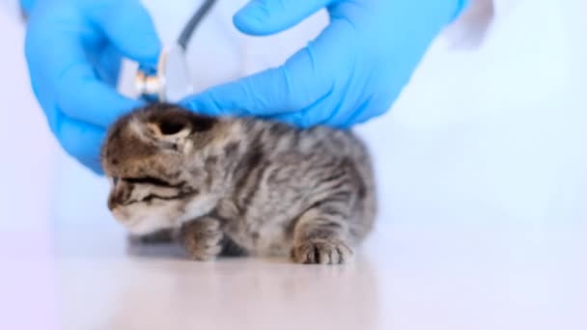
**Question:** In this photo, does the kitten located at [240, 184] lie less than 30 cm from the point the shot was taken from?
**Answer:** No.

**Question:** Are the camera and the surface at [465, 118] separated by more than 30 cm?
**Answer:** Yes.

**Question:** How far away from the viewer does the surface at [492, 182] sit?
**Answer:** In camera coordinates, the surface at [492, 182] has a depth of 58.7 cm.

